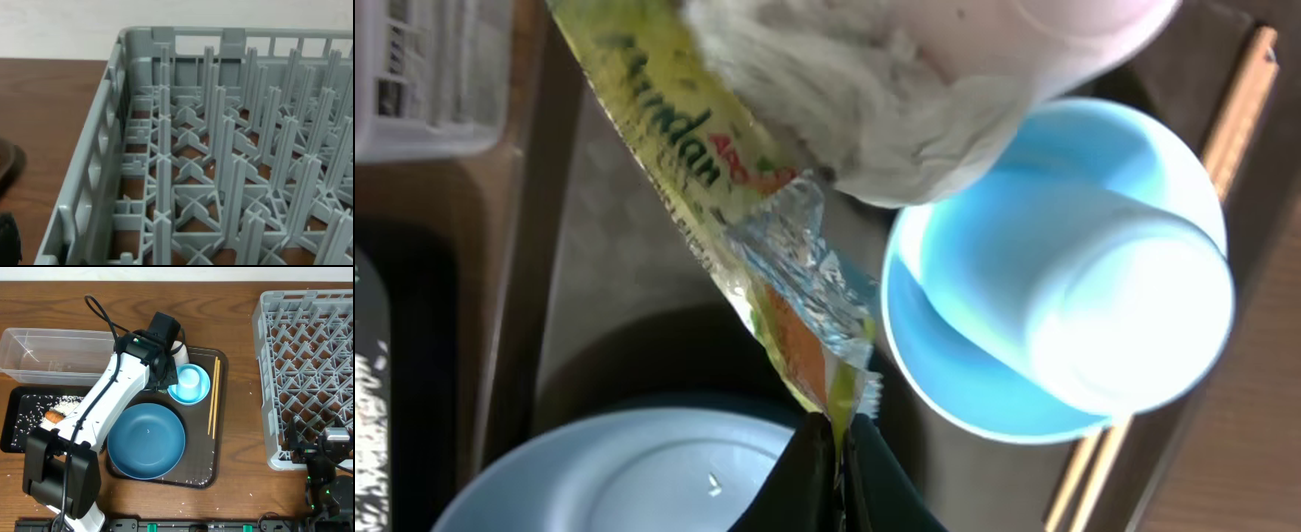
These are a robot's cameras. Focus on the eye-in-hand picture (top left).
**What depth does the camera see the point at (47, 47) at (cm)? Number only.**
59.5

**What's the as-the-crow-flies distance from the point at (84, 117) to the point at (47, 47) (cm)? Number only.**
21.4

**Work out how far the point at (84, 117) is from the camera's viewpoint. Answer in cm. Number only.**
45.3

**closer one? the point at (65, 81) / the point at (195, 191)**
point at (195, 191)

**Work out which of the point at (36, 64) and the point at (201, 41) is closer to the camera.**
point at (201, 41)

